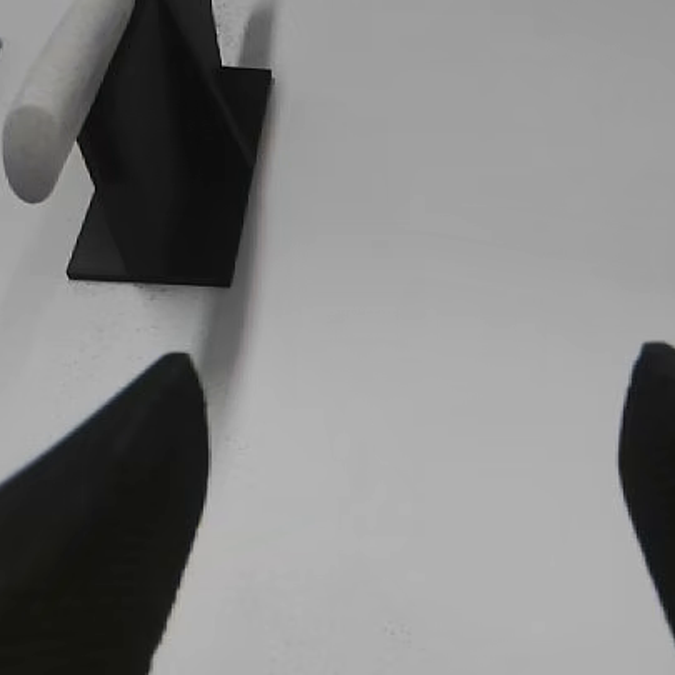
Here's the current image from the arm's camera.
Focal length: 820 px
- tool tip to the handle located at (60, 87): 21.1 centimeters
